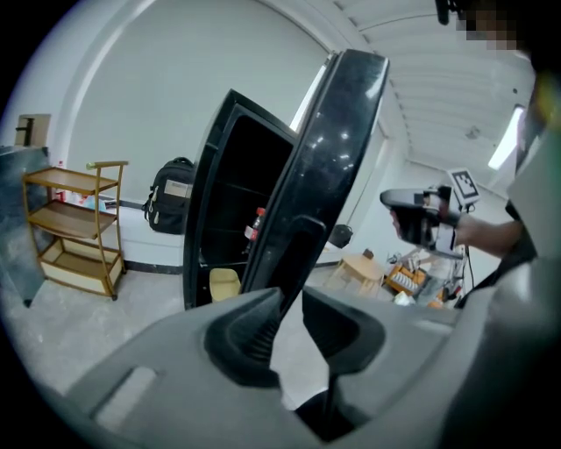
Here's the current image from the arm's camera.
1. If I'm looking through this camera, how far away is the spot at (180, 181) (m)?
~0.64 m.
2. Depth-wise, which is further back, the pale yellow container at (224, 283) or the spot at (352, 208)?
The spot at (352, 208).
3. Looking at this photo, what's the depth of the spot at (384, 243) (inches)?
~76 in.
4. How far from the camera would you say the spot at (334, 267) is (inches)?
~80 in.
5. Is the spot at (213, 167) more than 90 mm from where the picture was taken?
Yes.
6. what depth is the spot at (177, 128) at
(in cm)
~62 cm.
